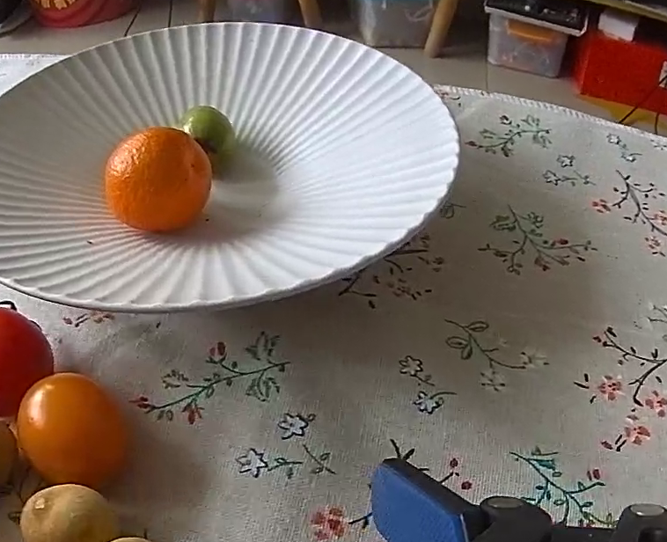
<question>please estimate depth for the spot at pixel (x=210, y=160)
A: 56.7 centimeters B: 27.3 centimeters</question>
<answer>B: 27.3 centimeters</answer>
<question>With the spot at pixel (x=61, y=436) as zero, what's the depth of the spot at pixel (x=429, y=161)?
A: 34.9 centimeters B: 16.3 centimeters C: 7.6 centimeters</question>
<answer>C: 7.6 centimeters</answer>
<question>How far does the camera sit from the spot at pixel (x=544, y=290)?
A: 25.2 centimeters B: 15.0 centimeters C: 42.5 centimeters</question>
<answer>A: 25.2 centimeters</answer>
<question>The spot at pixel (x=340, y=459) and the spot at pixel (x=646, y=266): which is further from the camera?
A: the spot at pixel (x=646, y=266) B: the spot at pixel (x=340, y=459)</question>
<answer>A: the spot at pixel (x=646, y=266)</answer>
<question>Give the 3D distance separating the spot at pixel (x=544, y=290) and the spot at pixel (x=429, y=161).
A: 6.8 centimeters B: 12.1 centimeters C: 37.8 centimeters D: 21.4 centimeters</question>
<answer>A: 6.8 centimeters</answer>
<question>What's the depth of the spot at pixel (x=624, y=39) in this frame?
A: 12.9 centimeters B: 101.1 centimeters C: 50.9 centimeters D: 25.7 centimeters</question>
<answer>B: 101.1 centimeters</answer>
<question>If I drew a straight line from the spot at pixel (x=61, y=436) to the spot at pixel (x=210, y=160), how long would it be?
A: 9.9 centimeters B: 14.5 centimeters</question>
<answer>B: 14.5 centimeters</answer>
